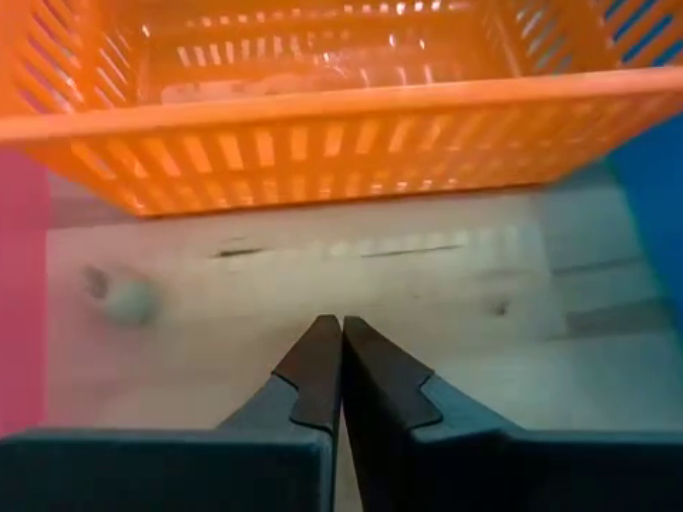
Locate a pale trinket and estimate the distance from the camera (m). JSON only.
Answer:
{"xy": [125, 296], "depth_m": 0.118}

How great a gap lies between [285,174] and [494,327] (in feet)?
0.23

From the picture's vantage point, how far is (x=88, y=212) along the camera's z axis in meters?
0.13

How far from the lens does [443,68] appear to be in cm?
15.7

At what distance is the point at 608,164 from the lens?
0.15 meters

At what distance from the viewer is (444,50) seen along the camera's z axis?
0.16 m

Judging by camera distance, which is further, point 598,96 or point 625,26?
point 625,26

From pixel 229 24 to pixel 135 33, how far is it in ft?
0.10

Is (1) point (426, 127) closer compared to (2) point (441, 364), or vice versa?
(1) point (426, 127)

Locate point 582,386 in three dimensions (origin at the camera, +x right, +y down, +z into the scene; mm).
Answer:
(62, 33, 123)

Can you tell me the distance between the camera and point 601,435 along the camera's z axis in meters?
0.04

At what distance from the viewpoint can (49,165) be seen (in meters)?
0.09

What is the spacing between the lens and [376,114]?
0.08m

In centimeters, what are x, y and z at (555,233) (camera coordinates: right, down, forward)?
(6.2, -0.6, 13.9)

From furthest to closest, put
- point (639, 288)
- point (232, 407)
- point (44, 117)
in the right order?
point (639, 288) → point (232, 407) → point (44, 117)

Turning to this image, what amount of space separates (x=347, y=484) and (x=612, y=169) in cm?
12.2

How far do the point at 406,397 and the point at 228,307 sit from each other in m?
0.07

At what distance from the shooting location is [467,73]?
0.16 meters

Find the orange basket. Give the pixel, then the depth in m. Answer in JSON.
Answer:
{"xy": [313, 100], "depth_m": 0.078}
